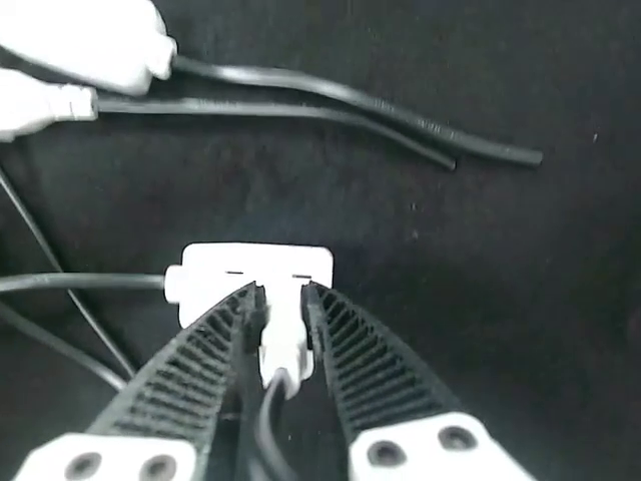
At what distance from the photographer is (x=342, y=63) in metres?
0.160

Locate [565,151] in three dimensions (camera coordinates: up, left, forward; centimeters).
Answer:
(3.1, -8.2, 15.9)

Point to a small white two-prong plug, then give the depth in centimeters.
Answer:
(282, 346), 11.9 centimeters

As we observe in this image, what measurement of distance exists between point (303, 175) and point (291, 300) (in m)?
0.049

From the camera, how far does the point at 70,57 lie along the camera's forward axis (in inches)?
5.88

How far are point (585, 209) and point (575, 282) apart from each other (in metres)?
0.026

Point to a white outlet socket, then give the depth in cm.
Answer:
(255,276), 14.4 cm

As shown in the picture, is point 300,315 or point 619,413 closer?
point 300,315

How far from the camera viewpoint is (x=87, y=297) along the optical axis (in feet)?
0.532

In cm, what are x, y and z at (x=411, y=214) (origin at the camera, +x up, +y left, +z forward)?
(0.9, -2.8, 16.0)

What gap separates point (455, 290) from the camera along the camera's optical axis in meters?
0.160

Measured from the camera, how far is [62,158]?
0.162m

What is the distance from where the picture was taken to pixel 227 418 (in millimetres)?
91

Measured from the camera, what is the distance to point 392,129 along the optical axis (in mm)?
160

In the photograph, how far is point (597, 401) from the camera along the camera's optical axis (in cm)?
15.9

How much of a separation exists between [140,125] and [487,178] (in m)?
0.124

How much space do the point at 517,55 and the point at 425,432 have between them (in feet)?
0.446

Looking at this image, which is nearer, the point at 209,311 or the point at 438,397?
the point at 438,397

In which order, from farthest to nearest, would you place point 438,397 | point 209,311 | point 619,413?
point 619,413 → point 209,311 → point 438,397
